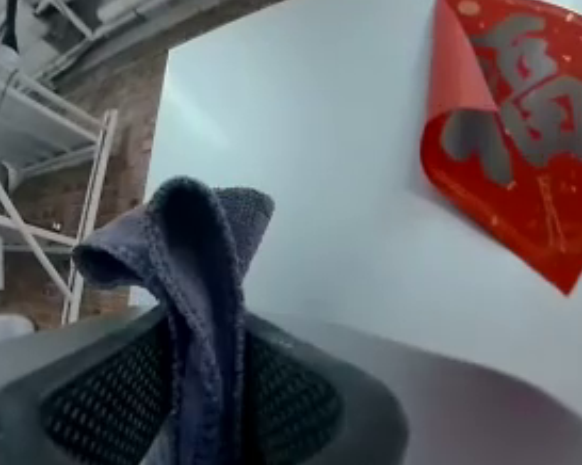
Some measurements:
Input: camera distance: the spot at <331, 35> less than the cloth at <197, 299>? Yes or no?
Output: no
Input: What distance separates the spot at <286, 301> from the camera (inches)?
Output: 7.4
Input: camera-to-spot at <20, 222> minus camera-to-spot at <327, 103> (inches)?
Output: 22.2
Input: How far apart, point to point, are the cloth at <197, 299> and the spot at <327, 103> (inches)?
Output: 6.5
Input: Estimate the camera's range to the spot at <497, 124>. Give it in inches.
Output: 6.3
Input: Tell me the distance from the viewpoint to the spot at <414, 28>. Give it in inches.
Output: 7.6
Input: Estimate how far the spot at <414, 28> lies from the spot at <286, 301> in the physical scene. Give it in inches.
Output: 7.6
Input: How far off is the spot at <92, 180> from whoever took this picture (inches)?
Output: 41.4
